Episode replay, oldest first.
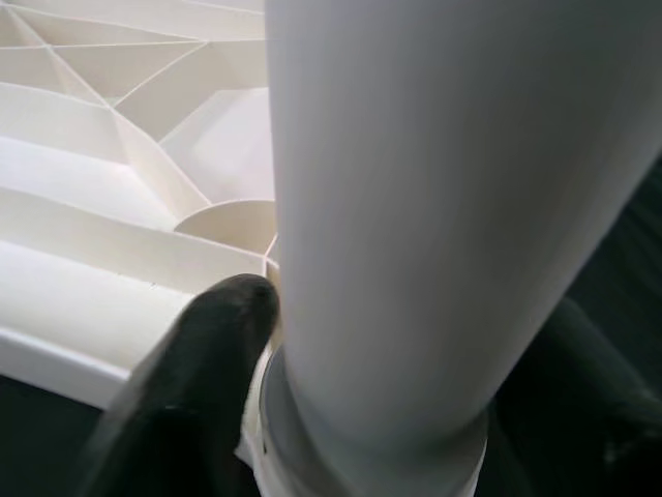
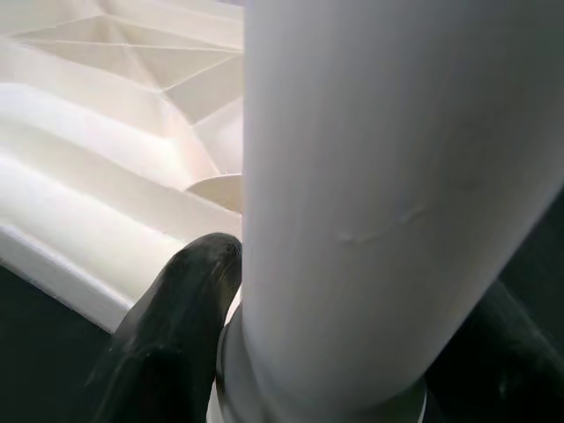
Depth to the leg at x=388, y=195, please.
4.9 cm.
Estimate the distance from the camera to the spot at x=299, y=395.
6.0 cm.
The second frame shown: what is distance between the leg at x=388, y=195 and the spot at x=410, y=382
3.5 cm.
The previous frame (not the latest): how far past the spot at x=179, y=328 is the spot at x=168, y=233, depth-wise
8.7 cm.
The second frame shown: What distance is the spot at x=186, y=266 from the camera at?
7.0 cm.
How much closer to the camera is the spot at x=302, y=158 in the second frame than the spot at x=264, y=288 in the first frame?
3.2 cm.
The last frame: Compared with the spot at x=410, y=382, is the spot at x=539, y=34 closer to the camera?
Yes.
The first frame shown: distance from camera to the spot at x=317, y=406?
6.7 cm.
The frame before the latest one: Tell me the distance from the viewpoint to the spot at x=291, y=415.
7.4 cm.
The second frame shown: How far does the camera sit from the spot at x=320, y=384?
5.7 cm.
